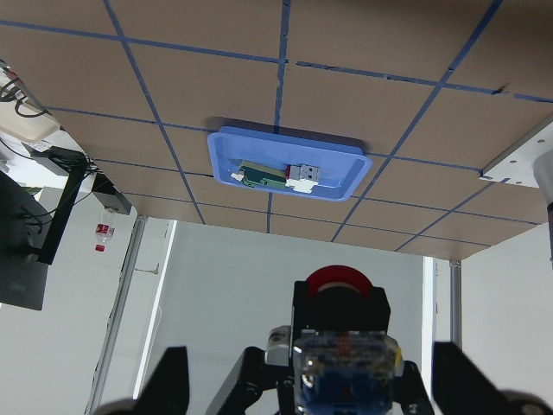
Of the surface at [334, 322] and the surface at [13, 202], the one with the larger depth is the surface at [13, 202].
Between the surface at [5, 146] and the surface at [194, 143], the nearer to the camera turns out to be the surface at [194, 143].
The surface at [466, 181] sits 883mm from the camera.
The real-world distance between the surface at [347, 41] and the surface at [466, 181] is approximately 495mm.
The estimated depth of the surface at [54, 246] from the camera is 1212mm.
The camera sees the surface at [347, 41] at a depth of 544mm.
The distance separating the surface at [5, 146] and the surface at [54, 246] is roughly 377mm.
